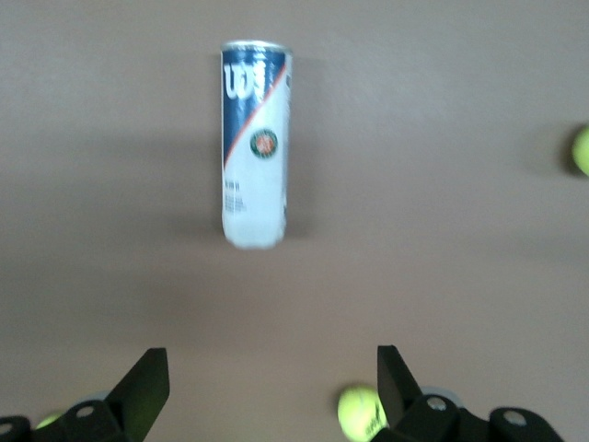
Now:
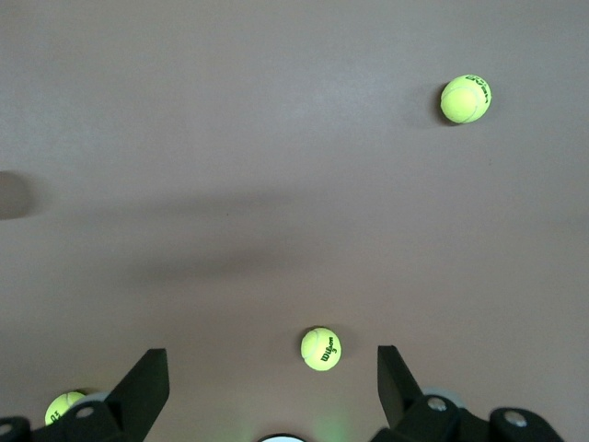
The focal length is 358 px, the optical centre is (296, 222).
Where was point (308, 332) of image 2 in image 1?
[349, 390]
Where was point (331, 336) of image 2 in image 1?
[378, 405]
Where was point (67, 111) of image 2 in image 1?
[92, 88]
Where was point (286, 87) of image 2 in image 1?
[379, 97]
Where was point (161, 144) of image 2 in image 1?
[207, 146]
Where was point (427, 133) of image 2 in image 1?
[543, 182]
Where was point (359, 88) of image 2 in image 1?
[471, 113]
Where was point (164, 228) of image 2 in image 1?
[195, 249]
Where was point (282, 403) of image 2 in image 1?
out of view
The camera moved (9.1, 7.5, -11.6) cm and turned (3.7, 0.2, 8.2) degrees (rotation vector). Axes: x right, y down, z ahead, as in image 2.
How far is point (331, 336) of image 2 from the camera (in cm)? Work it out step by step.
In image 1: (378, 405)
Lens distortion: small
With the camera's turn undone = (378, 405) rotated by (-3.7, -0.2, -8.2) degrees = (407, 421)
Disparity in y = 421 − 336 = 85 px
Pixels from centre = 421 − 222 = 199 px
Depth = (focal length × move down − pixels from centre × move ahead) ÷ disparity = (358 × 7.5 − 199 × (-11.6)) ÷ 85 = (2685 − (-2308.4)) ÷ 85 = 4993.4 ÷ 85 = 58.7 cm
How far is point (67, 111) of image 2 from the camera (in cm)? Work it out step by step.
In image 1: (92, 88)
Lens distortion: small
With the camera's turn undone = (92, 88) rotated by (-3.7, -0.2, -8.2) degrees = (79, 143)
Disparity in y = 143 − 111 = 32 px
Pixels from centre = 143 − 222 = -79 px
Depth = (focal length × move down − pixels from centre × move ahead) ÷ disparity = (358 × 7.5 − (-79) × (-11.6)) ÷ 32 = (2685 − 916.4) ÷ 32 = 1768.6 ÷ 32 = 55.3 cm
